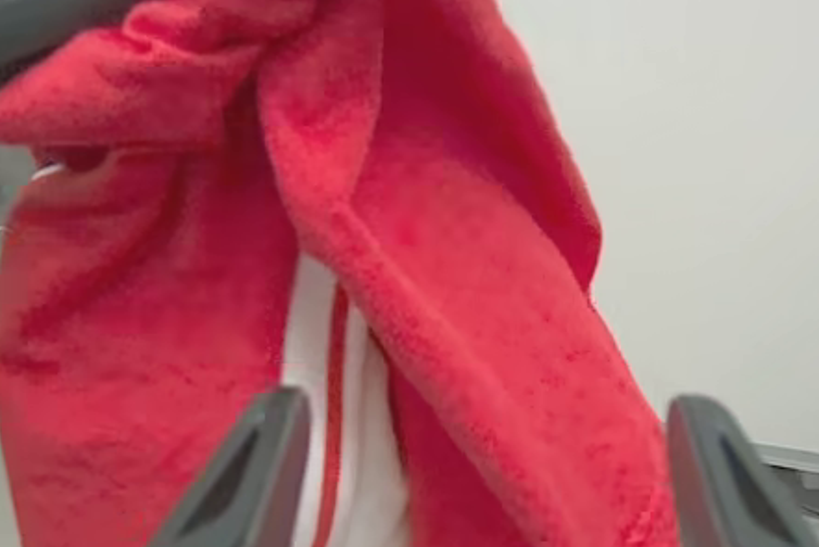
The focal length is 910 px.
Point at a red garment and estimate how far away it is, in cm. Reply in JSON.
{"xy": [325, 232], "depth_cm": 12.5}
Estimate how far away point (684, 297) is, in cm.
74.2
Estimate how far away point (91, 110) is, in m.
0.121
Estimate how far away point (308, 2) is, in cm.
12.5
